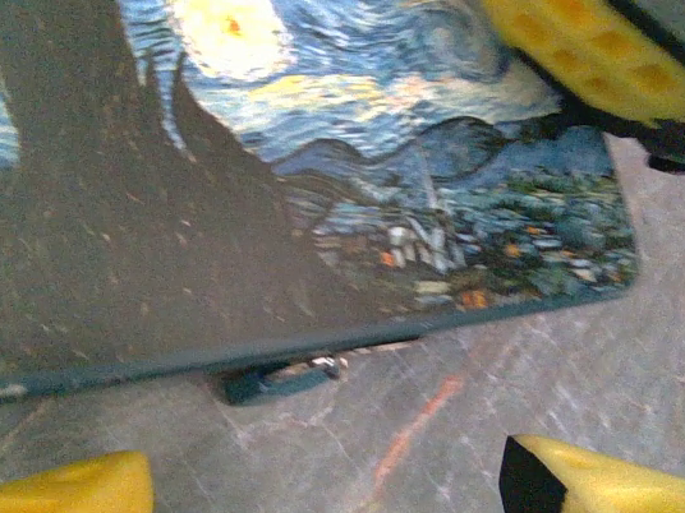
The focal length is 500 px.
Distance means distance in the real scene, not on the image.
The Euclidean distance from point 93,215 to point 327,253 measures 4 cm.
The z-distance from the camera to point 615,494 is 7 cm.
From where the picture was taken, point 327,253 is about 9 cm away.
